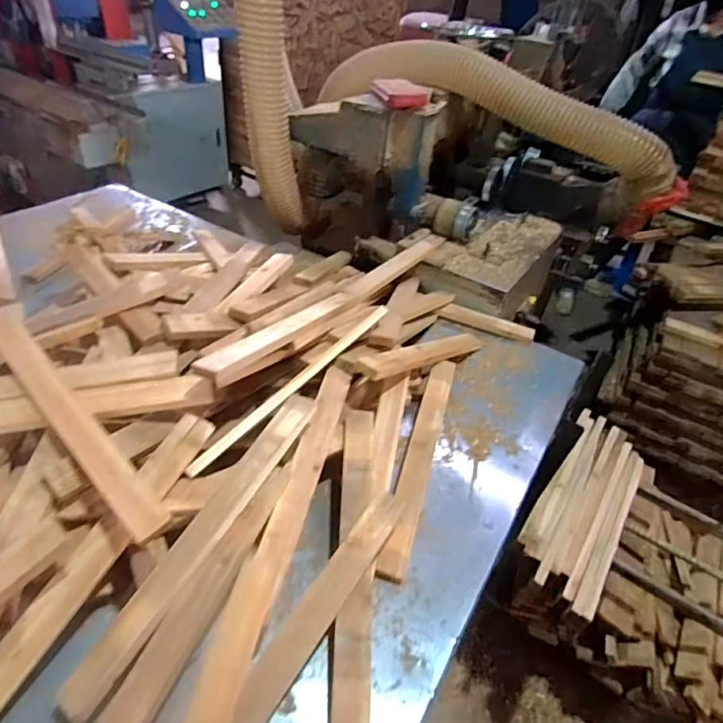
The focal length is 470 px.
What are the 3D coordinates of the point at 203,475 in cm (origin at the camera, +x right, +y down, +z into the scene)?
(-24.9, 17.9, 71.7)

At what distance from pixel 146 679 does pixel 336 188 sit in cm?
160.9

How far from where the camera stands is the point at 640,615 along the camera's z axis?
47.66 inches

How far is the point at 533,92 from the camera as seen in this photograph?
1.613 metres

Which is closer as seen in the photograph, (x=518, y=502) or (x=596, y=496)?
(x=518, y=502)

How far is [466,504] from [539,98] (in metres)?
1.415

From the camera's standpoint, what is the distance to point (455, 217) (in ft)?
4.815

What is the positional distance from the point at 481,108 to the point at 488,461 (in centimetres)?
136.2

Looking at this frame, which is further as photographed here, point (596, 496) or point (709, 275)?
point (709, 275)

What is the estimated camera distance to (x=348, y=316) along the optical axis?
109.9cm

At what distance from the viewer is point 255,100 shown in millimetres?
1370

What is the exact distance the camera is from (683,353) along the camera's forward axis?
1.648 metres

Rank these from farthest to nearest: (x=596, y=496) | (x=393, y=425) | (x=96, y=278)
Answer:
(x=596, y=496) → (x=96, y=278) → (x=393, y=425)

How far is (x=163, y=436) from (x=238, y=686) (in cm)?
36.4

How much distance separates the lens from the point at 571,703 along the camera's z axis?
4.352 feet

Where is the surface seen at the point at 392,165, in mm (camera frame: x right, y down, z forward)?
(86, -570, 1388)

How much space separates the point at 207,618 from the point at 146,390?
35.4 cm

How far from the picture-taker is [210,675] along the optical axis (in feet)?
1.752

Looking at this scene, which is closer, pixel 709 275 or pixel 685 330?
pixel 685 330

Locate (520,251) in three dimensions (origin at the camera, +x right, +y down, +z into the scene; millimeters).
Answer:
(503, -350, 1545)

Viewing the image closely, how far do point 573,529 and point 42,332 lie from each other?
1.146 meters

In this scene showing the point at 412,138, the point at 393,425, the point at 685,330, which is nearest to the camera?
the point at 393,425

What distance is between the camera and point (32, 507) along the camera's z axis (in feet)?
2.016
